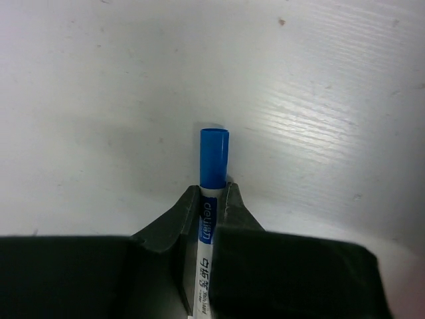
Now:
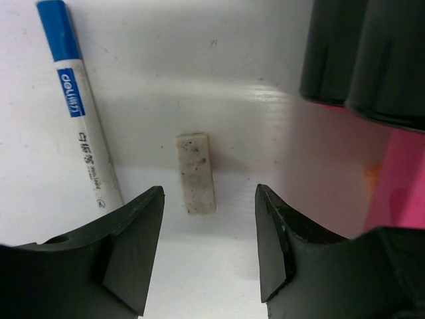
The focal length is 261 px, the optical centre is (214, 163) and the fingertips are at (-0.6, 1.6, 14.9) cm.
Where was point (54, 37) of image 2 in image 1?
[209, 167]
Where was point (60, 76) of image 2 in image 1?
[202, 203]
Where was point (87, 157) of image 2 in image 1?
[203, 282]
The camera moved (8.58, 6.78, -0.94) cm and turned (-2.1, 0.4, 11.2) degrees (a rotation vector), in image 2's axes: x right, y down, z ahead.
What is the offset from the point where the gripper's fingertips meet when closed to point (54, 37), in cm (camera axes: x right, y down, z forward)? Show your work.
Match in image 1: (209, 167)
Lens distortion: small
With the camera's turn undone = (209, 167) rotated by (2.1, -0.4, -11.2) degrees = (207, 159)
Disparity in x = 207 - 54 = 153 px
Pixels from centre = 207 - 214 = -7 px
Depth = (focal length × move right - pixels from centre × move ahead) / disparity = (261 × 8.58 - (-7) × (-0.94)) / 153 = (2239.38 - 6.58) / 153 = 2232.8 / 153 = 14.6 cm
Right of the camera ≈ -9.1 cm
Down from the camera ≈ -7.1 cm
From the fingertips = (right, down, depth) - fingertips = (-9.1, -7.1, 14.6) - (-0.6, 1.6, 14.9) = (-8.5, -8.7, -0.3) cm
If I closed now, would that point be between the fingertips? no
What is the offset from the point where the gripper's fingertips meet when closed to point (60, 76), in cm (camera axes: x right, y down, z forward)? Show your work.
Match in image 1: (202, 203)
Lens distortion: small
With the camera's turn undone = (202, 203) rotated by (2.1, -0.4, -11.2) degrees = (207, 195)
Disparity in x = 207 - 60 = 147 px
Pixels from centre = 207 - 214 = -7 px
Depth = (focal length × move right - pixels from centre × move ahead) / disparity = (261 × 8.58 - (-7) × (-0.94)) / 147 = (2239.38 - 6.58) / 147 = 2232.8 / 147 = 15.2 cm
Right of the camera = (x - centre x) × depth / focal length = (60 - 214) × 15.2 / 261 = -9.0 cm
Down from the camera = (y - centre y) × depth / focal length = (76 - 163) × 15.2 / 261 = -5.1 cm
From the fingertips = (right, down, depth) - fingertips = (-9.0, -5.1, 15.2) - (-0.6, 1.6, 14.9) = (-8.4, -6.7, 0.3) cm
If I closed now, would that point be between the fingertips? no
